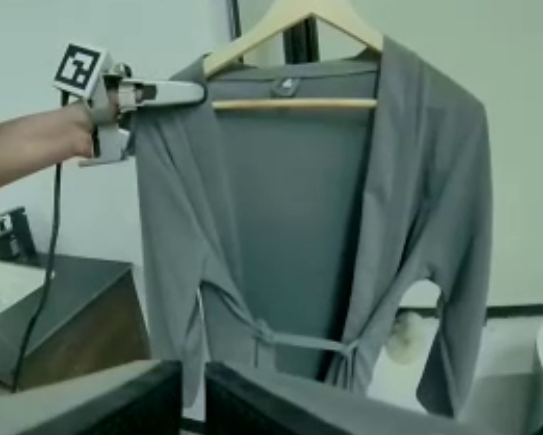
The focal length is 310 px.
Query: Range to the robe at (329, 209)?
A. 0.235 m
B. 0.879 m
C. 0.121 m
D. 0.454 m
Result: D. 0.454 m
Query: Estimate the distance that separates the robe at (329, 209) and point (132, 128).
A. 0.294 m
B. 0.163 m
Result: A. 0.294 m
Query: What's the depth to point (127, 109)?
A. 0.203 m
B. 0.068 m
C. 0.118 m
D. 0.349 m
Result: D. 0.349 m
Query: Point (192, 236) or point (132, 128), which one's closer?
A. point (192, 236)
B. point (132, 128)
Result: B. point (132, 128)
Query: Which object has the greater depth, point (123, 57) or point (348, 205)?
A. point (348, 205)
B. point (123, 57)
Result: B. point (123, 57)
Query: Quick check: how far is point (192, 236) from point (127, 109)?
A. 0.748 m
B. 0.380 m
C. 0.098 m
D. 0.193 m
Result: D. 0.193 m
